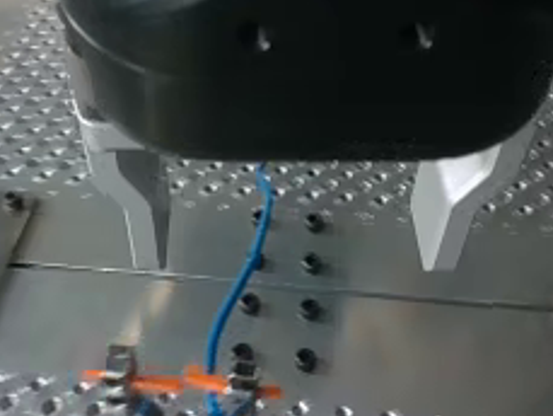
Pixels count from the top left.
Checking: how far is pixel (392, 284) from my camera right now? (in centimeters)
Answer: 38.2 cm
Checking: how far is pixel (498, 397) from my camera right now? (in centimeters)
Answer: 33.6 cm
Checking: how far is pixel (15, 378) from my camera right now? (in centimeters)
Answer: 33.4 cm
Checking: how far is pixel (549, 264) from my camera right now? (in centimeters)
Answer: 39.5 cm
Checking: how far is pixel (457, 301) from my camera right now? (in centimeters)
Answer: 37.6 cm
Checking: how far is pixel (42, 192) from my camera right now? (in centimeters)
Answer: 42.2 cm
